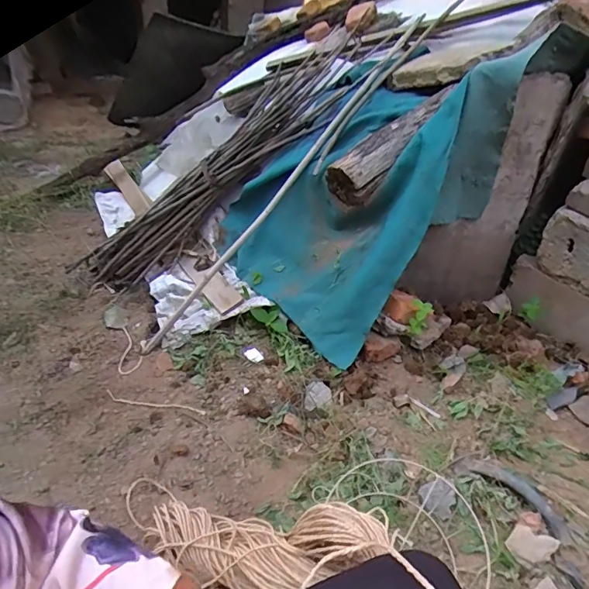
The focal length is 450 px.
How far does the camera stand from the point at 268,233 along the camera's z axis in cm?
140.5

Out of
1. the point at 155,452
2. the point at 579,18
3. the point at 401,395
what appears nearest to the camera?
the point at 155,452

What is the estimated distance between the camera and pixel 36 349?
131.1 centimetres

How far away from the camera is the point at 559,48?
1.115m

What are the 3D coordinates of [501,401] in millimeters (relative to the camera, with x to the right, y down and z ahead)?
(540, 278, 1164)

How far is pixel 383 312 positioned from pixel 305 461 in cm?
47.9

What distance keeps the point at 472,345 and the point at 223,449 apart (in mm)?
770

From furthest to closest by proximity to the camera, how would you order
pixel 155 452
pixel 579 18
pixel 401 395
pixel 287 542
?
pixel 579 18 → pixel 401 395 → pixel 155 452 → pixel 287 542

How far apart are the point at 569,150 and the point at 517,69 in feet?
1.163

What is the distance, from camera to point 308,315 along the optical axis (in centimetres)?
129.6

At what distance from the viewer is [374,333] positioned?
129.2cm

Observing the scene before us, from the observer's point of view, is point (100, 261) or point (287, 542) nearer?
point (287, 542)

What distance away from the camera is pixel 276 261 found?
1.473 meters

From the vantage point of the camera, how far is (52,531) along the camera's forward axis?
11.68 inches

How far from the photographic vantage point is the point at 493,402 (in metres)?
1.158

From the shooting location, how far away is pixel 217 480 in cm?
98.8

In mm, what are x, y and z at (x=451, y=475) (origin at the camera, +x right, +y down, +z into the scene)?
(343, 396, 977)

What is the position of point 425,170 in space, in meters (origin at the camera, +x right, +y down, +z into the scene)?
(0.348, -0.331, 1.190)

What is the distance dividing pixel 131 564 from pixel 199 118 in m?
1.775

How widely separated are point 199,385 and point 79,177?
1.381 m

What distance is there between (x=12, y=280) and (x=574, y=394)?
1828 mm

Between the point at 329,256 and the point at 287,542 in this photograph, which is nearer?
the point at 287,542

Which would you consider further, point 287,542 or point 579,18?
point 579,18
